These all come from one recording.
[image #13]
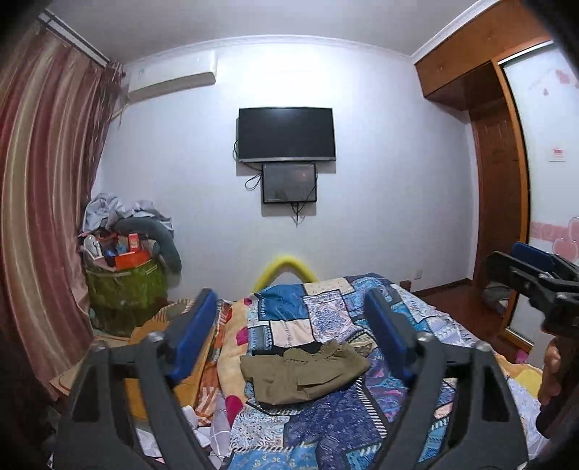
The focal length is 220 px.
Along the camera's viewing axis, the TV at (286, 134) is 1.55 m out.
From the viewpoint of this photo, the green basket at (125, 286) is 1.17 m away.
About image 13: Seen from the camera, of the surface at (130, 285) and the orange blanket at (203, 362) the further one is the surface at (130, 285).
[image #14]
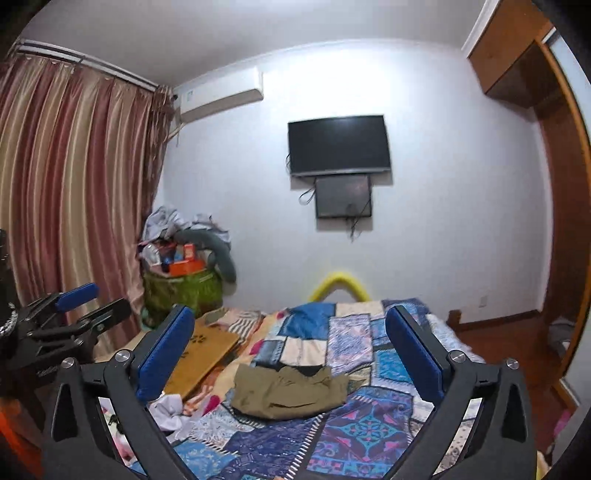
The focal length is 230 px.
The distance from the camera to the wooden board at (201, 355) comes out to 0.77 m.
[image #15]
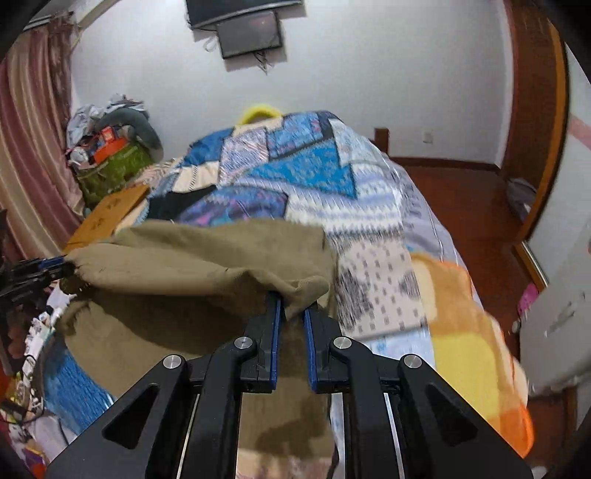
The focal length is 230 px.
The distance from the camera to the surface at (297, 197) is 0.46 m.
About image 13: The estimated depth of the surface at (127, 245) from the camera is 1.25 m.
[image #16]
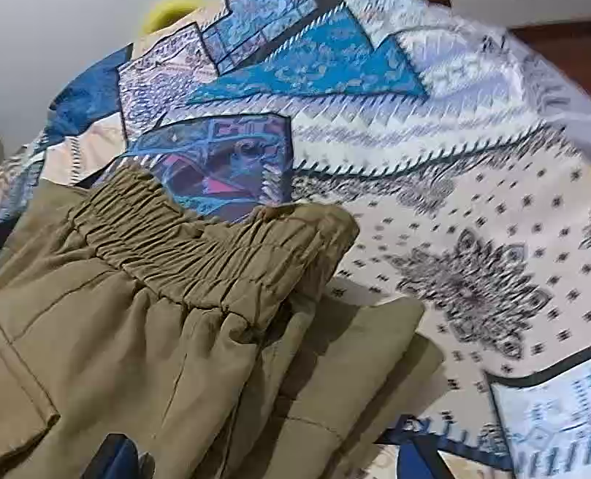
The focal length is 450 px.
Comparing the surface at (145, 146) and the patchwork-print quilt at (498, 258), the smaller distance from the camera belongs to the patchwork-print quilt at (498, 258).
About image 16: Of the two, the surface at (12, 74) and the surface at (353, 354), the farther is the surface at (12, 74).
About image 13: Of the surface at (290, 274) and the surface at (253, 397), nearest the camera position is the surface at (253, 397).
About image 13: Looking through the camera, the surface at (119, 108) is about 1.40 m away.
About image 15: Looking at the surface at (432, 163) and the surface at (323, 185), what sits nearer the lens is the surface at (323, 185).
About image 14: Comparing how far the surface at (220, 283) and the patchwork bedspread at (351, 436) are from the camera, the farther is the surface at (220, 283).
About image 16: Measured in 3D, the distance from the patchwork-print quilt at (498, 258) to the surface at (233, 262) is 0.18 m.
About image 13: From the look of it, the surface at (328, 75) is 1.57 m from the camera.
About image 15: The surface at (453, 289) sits 0.27 m from the camera.
